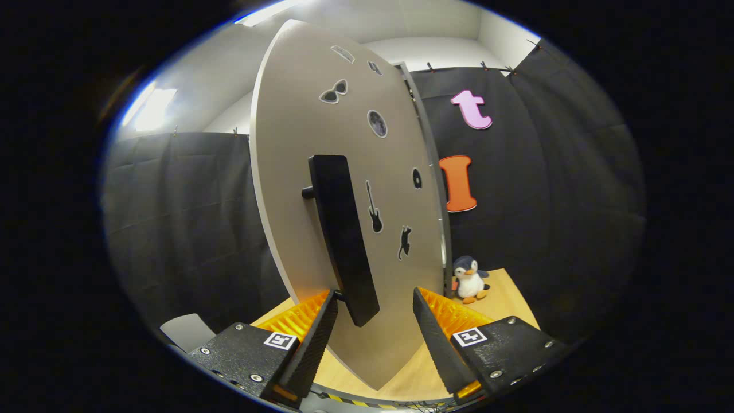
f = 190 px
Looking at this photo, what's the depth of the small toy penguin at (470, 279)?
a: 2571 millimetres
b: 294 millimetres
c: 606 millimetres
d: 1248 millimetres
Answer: c
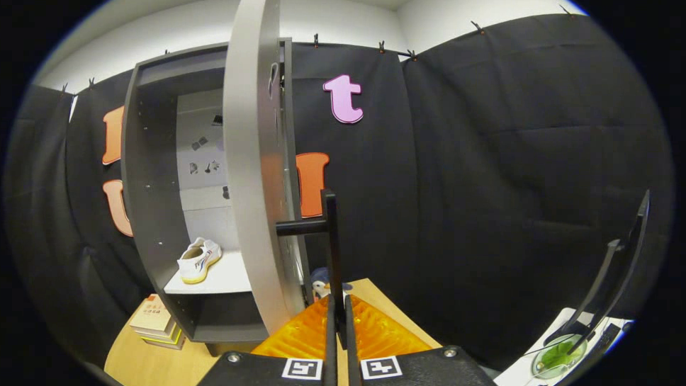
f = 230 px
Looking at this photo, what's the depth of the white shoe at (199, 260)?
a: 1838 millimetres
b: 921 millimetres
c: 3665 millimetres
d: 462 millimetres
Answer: d
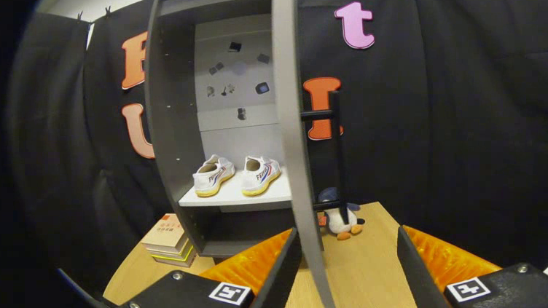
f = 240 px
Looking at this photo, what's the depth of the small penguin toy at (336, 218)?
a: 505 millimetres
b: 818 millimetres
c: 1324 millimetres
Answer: b
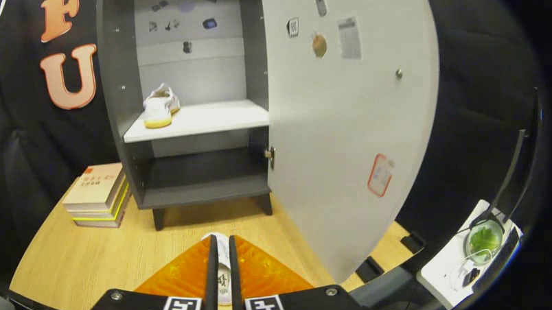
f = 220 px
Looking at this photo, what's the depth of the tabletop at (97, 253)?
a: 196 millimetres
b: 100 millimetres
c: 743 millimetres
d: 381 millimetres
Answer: d
